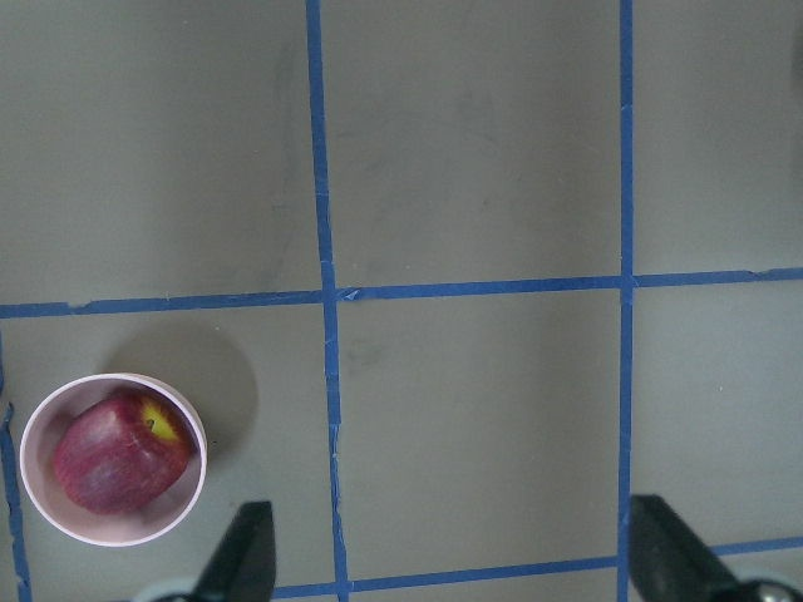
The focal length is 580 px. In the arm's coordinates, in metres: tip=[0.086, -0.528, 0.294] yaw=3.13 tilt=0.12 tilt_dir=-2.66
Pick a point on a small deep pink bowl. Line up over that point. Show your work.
Small deep pink bowl: pixel (134, 527)
Where the gripper would land: (384, 360)
Gap right in the picture ~ -0.178 m
Gap up in the picture ~ -0.104 m
Picture right, in the arm's axes = (cos(yaw), sin(yaw)) = (cos(3.13), sin(3.13)) = (-1.000, 0.012)
Picture up, in the arm's axes = (-sin(yaw), cos(yaw)) = (-0.012, -1.000)
Move = gap right * picture right + gap up * picture up = -0.178 * (-1.000, 0.012) + (-0.104) * (-0.012, -1.000) = (0.179, 0.102) m
New position = tip + move = (0.086, -0.528) + (0.179, 0.102) = (0.265, -0.426) m
Length of the move = sqrt(0.179**2 + 0.102**2) = 0.206 m
Lined up to begin with (within 0.02 m)? 0.206 >= 0.02, so no
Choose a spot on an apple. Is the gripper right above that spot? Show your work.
Apple: pixel (127, 448)
Where the gripper would land: (384, 360)
Gap right in the picture ~ -0.169 m
Gap up in the picture ~ -0.040 m
Picture right, in the arm's axes = (cos(yaw), sin(yaw)) = (cos(3.13), sin(3.13)) = (-1.000, 0.012)
Picture up, in the arm's axes = (-sin(yaw), cos(yaw)) = (-0.012, -1.000)
Move = gap right * picture right + gap up * picture up = -0.169 * (-1.000, 0.012) + (-0.040) * (-0.012, -1.000) = (0.169, 0.038) m
New position = tip + move = (0.086, -0.528) + (0.169, 0.038) = (0.255, -0.490) m
Length of the move = sqrt(0.169**2 + 0.038**2) = 0.173 m
Lined up (within 0.02 m)? 0.173 >= 0.02, so no
